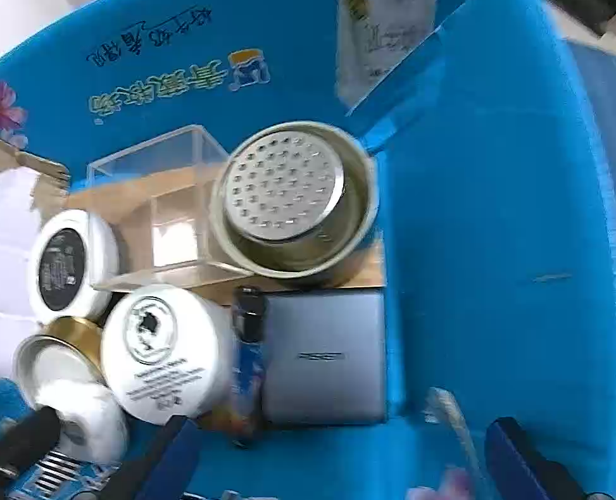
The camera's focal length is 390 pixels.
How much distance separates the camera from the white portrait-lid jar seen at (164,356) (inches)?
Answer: 6.4
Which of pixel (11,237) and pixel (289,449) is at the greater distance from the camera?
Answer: pixel (11,237)
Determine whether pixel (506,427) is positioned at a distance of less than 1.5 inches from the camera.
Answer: no
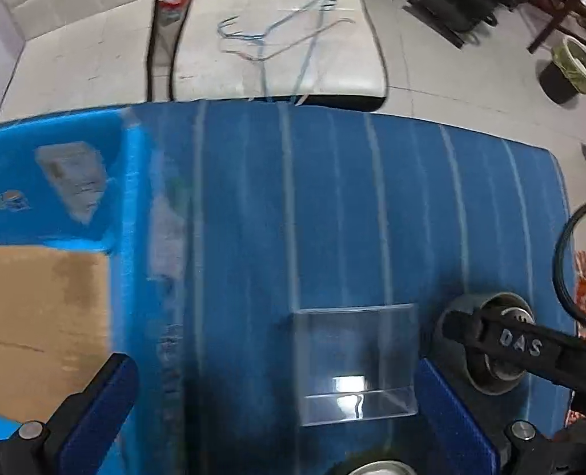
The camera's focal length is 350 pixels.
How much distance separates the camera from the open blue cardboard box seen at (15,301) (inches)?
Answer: 8.7
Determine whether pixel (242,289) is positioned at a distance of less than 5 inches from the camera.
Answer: no
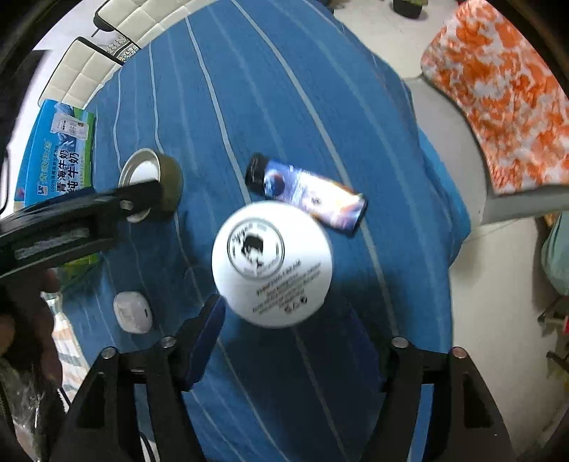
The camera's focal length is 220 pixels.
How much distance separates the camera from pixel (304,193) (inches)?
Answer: 5.2
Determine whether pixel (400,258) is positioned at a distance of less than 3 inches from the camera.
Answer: no
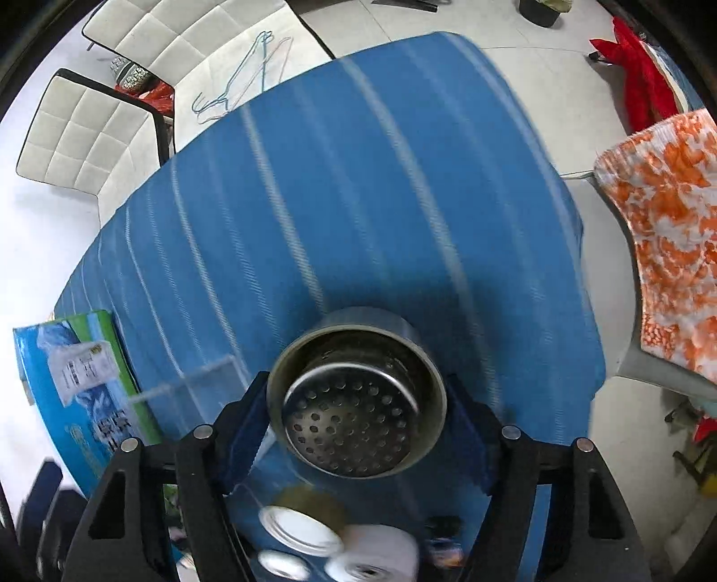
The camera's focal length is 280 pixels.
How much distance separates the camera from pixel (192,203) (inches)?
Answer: 5.0
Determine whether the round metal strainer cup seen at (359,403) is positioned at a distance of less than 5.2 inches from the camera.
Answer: yes
